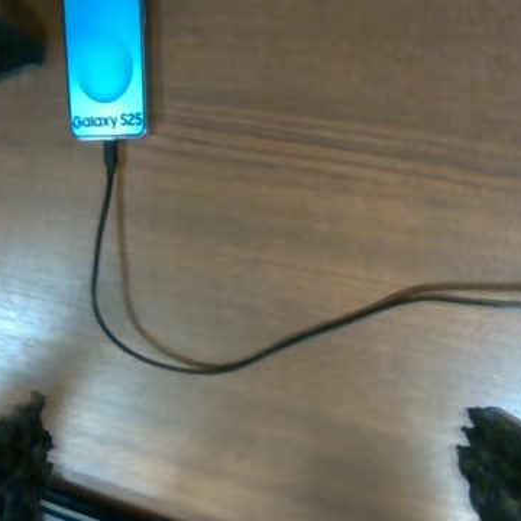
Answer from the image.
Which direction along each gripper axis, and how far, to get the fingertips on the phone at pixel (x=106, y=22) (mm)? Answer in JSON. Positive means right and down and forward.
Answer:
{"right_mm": -114, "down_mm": -87, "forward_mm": 314}
